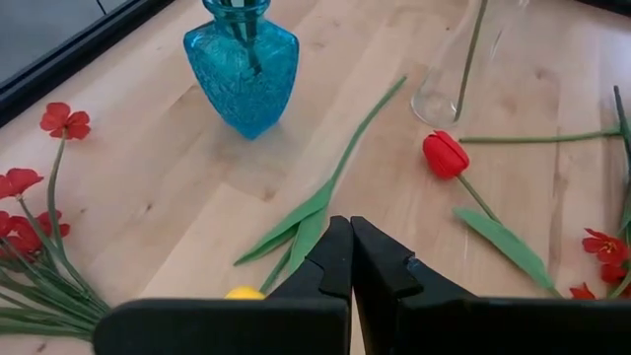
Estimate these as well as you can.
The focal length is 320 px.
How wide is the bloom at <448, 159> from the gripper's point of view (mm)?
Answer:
approx. 31 mm
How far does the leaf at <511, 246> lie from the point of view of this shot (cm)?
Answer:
approx. 26.7 cm
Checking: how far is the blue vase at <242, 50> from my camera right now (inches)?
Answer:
approx. 9.3 in
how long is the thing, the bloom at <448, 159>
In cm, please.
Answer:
approx. 4.4 cm
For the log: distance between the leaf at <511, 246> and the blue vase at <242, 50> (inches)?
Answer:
approx. 10.5 in
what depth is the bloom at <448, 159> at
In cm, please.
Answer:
approx. 28.5 cm
